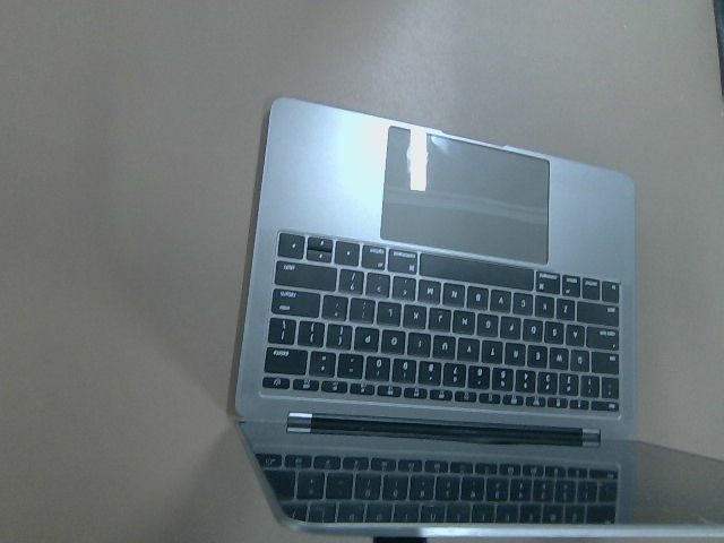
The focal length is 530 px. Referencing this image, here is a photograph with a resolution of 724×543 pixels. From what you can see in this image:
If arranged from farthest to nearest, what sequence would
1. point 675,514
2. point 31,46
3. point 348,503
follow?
1. point 31,46
2. point 675,514
3. point 348,503

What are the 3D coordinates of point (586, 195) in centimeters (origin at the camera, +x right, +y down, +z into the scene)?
(18.1, -6.4, 42.5)

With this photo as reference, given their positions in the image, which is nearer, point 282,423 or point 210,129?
point 282,423

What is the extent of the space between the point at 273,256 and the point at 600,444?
26.9 cm

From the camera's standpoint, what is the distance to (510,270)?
393 millimetres

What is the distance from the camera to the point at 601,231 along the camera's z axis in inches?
16.69

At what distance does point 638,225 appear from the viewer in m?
0.446

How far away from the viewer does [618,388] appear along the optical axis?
407 millimetres

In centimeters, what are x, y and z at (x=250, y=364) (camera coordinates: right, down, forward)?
(-7.0, 5.6, 32.8)

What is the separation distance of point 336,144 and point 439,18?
0.480 ft

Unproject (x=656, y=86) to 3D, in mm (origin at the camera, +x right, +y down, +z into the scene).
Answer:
(267, -171, 477)

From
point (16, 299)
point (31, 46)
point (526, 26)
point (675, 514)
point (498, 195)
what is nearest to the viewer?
point (675, 514)

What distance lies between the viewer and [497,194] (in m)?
0.400

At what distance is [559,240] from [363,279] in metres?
0.164

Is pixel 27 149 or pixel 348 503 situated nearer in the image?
pixel 348 503

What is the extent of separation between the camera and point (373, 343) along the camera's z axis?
1.159 ft

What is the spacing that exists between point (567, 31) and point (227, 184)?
325 mm

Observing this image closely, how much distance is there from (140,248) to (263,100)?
0.131 metres

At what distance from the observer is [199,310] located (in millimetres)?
333

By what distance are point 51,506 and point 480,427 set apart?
0.883ft

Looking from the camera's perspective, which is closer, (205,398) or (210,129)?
(205,398)

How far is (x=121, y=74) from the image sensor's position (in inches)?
13.36

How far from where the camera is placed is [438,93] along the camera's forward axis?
407mm
